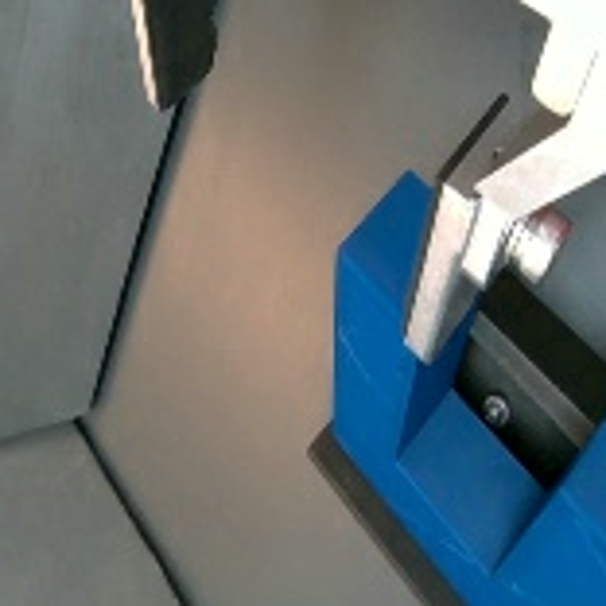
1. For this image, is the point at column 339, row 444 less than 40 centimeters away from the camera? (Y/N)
Y
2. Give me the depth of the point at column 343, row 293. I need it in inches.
6.9 inches
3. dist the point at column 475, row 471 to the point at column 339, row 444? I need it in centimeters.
6.0 centimeters
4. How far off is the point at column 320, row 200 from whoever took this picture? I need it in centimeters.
27.9 centimeters
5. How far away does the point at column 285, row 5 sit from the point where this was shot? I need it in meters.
0.279 meters
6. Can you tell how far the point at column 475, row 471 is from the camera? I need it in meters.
0.207 meters
